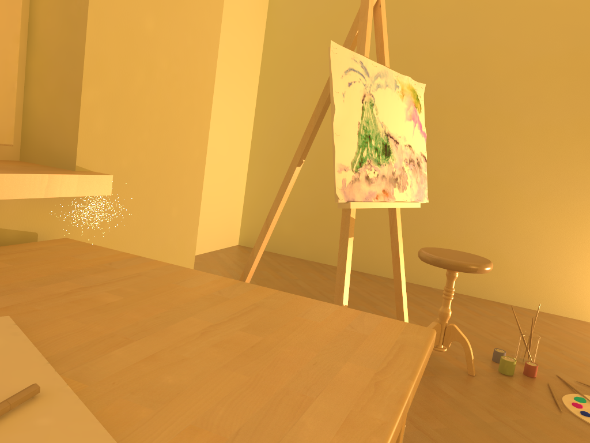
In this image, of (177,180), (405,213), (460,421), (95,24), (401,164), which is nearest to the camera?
(95,24)

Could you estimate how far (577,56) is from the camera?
144 inches

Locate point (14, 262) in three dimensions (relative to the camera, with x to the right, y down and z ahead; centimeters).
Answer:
(-41, 6, 74)

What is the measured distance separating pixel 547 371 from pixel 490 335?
1.60 feet

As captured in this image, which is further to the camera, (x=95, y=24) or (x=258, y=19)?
(x=258, y=19)

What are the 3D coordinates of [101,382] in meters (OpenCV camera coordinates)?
(-0.16, 0.14, 0.43)

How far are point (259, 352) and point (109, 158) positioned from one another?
676mm

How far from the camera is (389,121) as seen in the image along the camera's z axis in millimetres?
2719

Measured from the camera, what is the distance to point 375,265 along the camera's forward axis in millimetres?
4315

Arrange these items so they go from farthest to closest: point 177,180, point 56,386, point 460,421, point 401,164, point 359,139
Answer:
point 401,164 → point 359,139 → point 460,421 → point 177,180 → point 56,386

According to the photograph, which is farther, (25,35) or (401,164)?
(401,164)

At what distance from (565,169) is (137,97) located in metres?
3.50

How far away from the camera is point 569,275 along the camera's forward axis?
3772 millimetres

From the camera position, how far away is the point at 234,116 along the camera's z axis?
14.1 ft

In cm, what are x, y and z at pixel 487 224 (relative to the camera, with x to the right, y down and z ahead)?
(149, 2, 396)

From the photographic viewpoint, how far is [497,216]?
12.9ft

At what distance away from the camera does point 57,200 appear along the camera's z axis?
3.12ft

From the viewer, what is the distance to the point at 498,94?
386 cm

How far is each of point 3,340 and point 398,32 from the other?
13.5 ft

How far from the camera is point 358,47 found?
2595 mm

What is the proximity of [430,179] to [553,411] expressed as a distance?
2.23 meters

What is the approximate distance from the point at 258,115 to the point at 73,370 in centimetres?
430

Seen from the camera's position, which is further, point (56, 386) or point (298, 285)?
point (298, 285)
